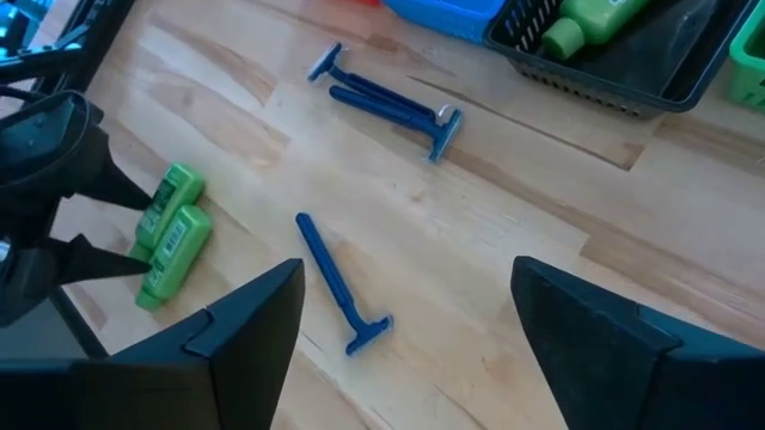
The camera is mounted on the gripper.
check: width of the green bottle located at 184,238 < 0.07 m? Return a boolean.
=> true
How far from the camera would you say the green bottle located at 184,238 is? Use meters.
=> 0.337 m
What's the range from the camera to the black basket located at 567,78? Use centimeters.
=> 21.3 cm
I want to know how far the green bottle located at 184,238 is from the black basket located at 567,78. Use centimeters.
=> 31.4 cm
